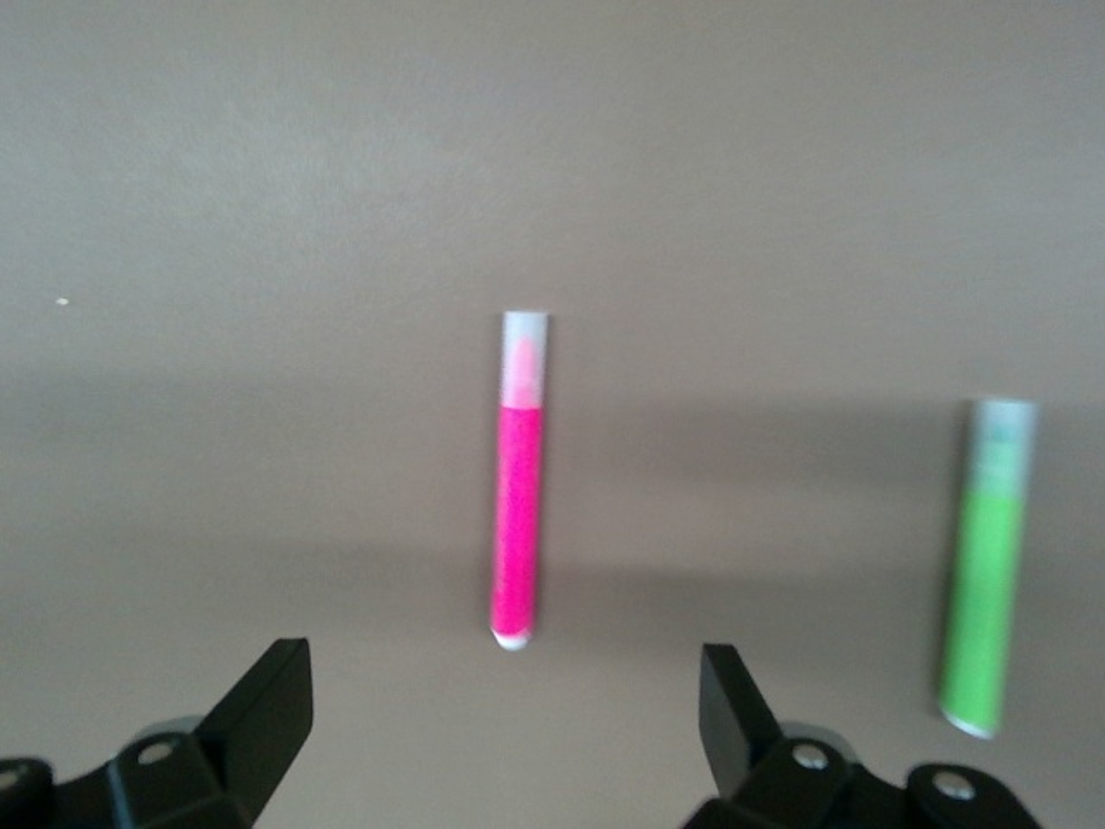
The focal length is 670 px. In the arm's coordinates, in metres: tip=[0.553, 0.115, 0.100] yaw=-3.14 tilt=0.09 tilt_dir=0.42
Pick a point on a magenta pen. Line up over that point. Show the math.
Magenta pen: at (520, 501)
Spot straight below the gripper: (548, 528)
Error right in the picture ≈ -0.010 m
Error up in the picture ≈ 0.013 m
Picture right, in the arm's axes = (cos(yaw), sin(yaw)) = (cos(-3.14), sin(-3.14)) = (-1.000, -0.002)
Picture up, in the arm's axes = (-sin(yaw), cos(yaw)) = (0.002, -1.000)
Move = error right × picture right + error up × picture up = -0.010 × (-1.000, -0.002) + 0.013 × (0.002, -1.000) = (0.010, -0.013) m
Target = tip + move = (0.553, 0.115) + (0.010, -0.013) = (0.563, 0.102) m
Distance to move = √(0.010² + (-0.013)²) = 0.016 m
Already lined up (within 0.02 m)? 0.016 < 0.02, so yes
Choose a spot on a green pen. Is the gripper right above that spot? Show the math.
Green pen: at (988, 572)
Spot straight below the gripper: (548, 528)
Error right in the picture ≈ 0.166 m
Error up in the picture ≈ -0.013 m
Picture right, in the arm's axes = (cos(yaw), sin(yaw)) = (cos(-3.14), sin(-3.14)) = (-1.000, -0.002)
Picture up, in the arm's axes = (-sin(yaw), cos(yaw)) = (0.002, -1.000)
Move = error right × picture right + error up × picture up = 0.166 × (-1.000, -0.002) + (-0.013) × (0.002, -1.000) = (-0.166, 0.013) m
Target = tip + move = (0.553, 0.115) + (-0.166, 0.013) = (0.387, 0.128) m
Distance to move = √((-0.166)² + 0.013²) = 0.167 m
Lined up (within 0.02 m)? 0.167 ≥ 0.02, so no
